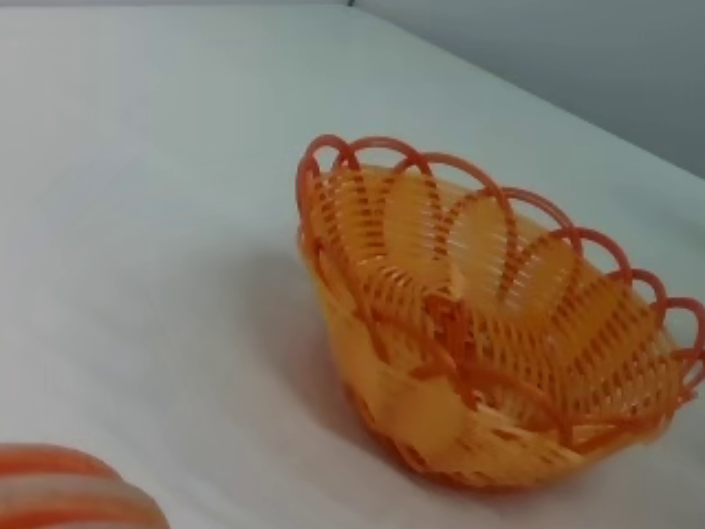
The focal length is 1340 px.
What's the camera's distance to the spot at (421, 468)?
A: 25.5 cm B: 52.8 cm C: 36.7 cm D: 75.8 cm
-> C
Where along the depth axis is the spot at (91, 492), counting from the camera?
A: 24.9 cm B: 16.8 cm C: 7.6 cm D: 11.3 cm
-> A
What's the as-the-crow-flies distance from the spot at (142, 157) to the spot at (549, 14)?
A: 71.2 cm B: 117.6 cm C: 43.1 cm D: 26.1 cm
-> C
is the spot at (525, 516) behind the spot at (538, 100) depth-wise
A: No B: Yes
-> A
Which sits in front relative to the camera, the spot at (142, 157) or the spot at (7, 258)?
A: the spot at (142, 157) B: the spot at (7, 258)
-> B
